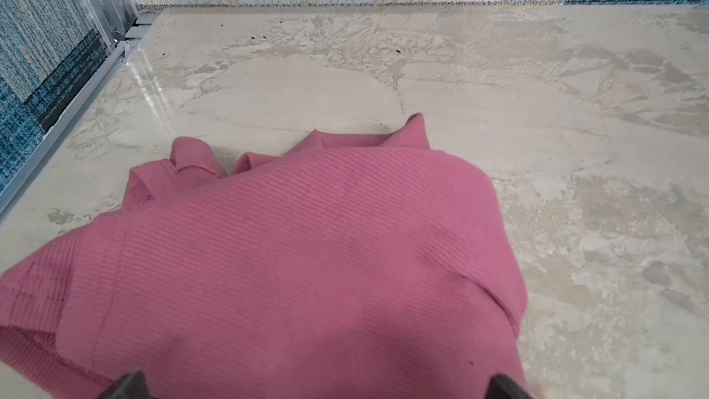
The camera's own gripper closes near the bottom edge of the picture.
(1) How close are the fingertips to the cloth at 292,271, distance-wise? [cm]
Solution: Distance is 3.8 cm.
